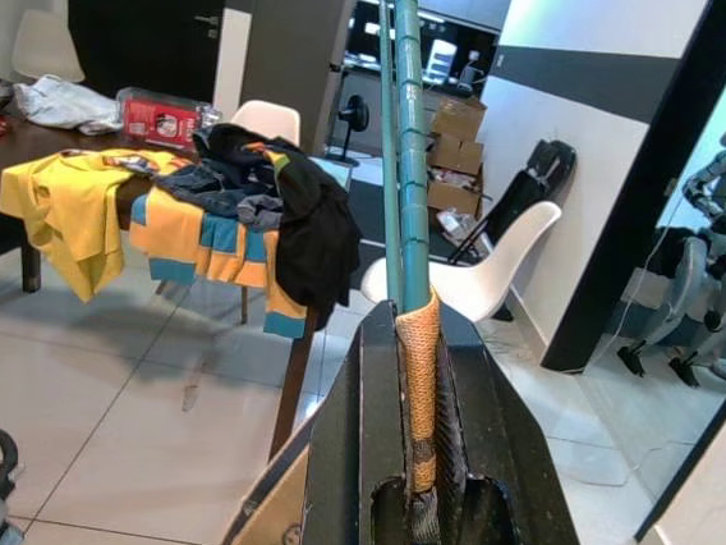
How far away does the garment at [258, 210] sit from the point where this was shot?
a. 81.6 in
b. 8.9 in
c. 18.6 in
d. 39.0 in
d
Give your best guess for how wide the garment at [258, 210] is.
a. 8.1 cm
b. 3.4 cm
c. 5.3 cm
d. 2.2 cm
a
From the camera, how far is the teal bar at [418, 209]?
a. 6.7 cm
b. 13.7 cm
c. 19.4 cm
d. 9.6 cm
d
